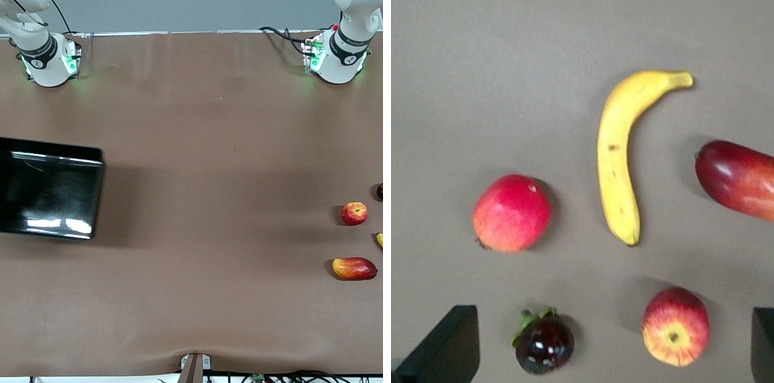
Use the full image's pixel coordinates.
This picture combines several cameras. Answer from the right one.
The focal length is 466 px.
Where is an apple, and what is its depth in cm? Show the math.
Pixel: (675, 324)
Endpoints: (659, 361), (693, 293)
Size in the image = sqrt((693 - 659)^2 + (361 - 293)^2) = 76 px
Real size ≈ 7.3 cm
Depth = focal length * real size / size in the image = 466 * 7.3 / 76 = 44.8 cm
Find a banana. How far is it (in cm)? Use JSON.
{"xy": [620, 151], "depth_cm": 47.6}
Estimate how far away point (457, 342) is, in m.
0.13
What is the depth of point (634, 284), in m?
0.51
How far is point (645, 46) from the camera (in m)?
0.51
